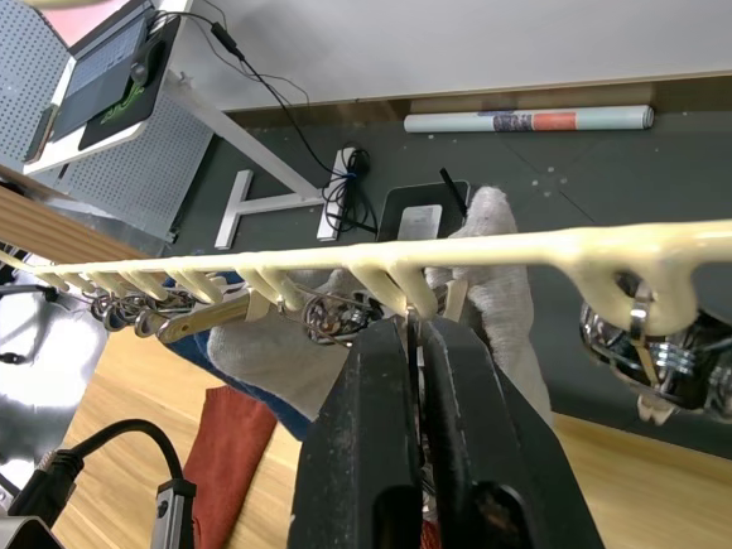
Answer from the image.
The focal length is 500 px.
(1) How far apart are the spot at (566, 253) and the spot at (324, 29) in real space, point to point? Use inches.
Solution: Straight line: 46.9 inches.
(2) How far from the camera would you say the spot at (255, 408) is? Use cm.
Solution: 42.2 centimetres or so.
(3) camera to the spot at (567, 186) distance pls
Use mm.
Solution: It's 1035 millimetres away.
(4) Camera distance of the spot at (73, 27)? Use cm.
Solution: Approximately 113.3 centimetres.
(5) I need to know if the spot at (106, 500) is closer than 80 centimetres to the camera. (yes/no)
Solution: yes
